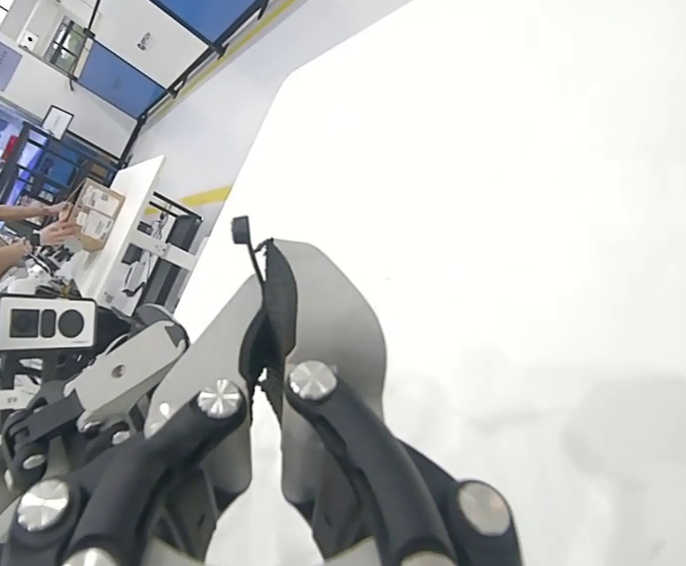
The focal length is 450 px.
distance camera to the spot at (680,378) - 19 cm
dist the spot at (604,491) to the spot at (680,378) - 6 cm
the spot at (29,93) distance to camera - 361 cm
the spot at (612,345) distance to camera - 22 cm
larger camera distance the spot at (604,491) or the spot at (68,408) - The spot at (604,491)
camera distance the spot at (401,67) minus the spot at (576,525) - 23 cm
